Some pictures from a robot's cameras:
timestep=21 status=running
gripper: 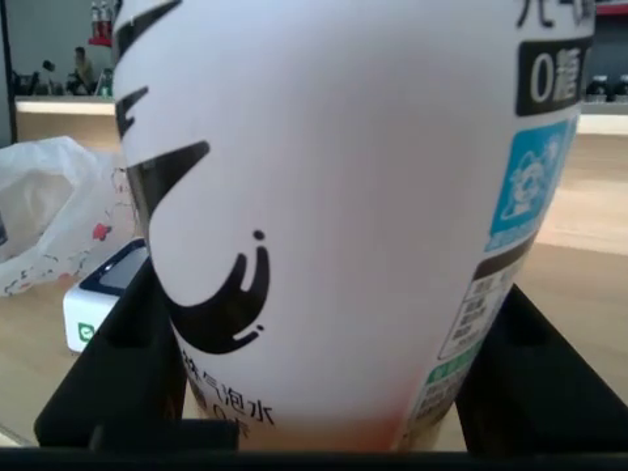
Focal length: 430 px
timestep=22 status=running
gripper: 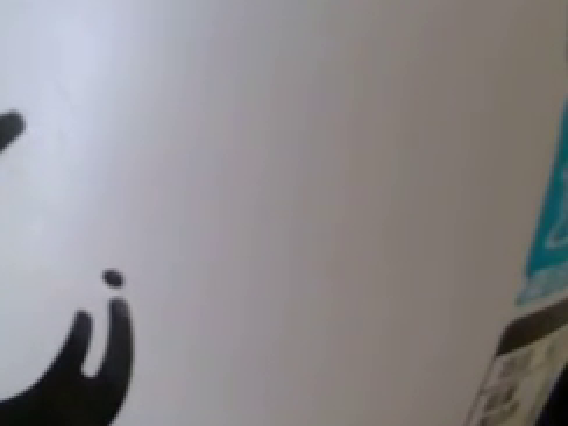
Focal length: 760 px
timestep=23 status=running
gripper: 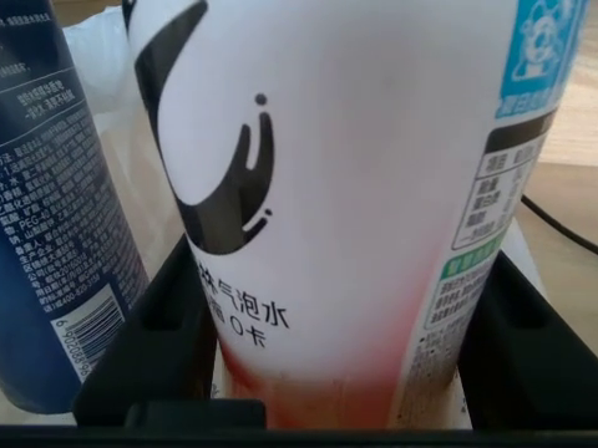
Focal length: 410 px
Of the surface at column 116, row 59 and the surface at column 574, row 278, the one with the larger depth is the surface at column 574, row 278.
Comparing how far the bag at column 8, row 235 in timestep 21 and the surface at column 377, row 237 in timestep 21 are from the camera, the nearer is the surface at column 377, row 237 in timestep 21.
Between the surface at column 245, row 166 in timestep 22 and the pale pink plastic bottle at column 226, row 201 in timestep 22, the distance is 0.3 cm.
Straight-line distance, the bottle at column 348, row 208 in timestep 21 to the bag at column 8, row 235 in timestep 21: 63.6 cm.
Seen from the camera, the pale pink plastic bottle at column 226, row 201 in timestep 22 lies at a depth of 5.6 cm.
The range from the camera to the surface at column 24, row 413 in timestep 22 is 6.6 cm.
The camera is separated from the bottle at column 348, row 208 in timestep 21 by 5.6 cm.
